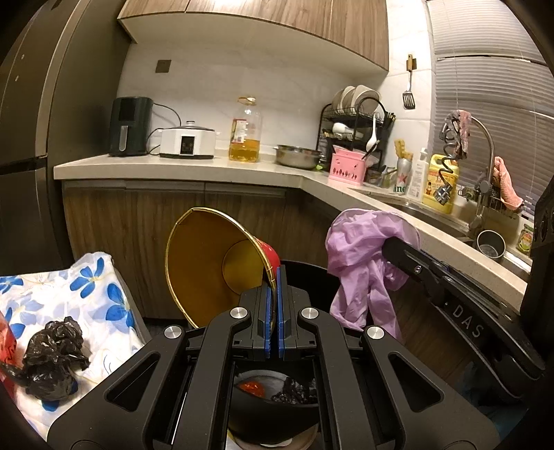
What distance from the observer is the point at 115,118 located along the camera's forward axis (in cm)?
69.7

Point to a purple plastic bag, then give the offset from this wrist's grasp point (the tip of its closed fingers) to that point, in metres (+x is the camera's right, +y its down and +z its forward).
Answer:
(360, 263), offset (0.063, -0.003, 0.012)

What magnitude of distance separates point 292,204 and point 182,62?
3.478 ft

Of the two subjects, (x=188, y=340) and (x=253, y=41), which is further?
(x=253, y=41)

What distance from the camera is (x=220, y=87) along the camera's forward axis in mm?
1020

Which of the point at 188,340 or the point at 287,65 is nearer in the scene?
the point at 188,340

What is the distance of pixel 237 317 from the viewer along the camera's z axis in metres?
0.078

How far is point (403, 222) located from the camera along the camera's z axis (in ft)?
0.449

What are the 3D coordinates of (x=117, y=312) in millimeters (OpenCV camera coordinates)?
(-232, 136, 225)

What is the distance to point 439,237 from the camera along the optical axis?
264 mm

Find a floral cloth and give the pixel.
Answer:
(87, 298)

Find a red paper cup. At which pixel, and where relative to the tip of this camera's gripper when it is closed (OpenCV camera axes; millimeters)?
[215, 263], offset (-46, -2, 25)

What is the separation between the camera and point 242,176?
68.9 cm

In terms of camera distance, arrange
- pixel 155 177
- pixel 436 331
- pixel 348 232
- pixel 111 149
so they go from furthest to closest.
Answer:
pixel 111 149, pixel 155 177, pixel 436 331, pixel 348 232

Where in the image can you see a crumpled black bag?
(55, 357)

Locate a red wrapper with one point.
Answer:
(7, 353)

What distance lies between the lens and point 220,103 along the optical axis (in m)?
1.055

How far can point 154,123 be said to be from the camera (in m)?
0.964

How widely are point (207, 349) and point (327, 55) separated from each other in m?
1.383

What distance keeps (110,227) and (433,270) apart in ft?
2.833

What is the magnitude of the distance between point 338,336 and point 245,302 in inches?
1.78

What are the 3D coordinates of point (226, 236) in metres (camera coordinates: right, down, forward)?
(-0.035, 0.011, 0.151)

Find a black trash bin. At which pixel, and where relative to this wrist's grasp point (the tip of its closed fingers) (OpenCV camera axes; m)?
[312,268], offset (0.057, 0.038, 0.179)
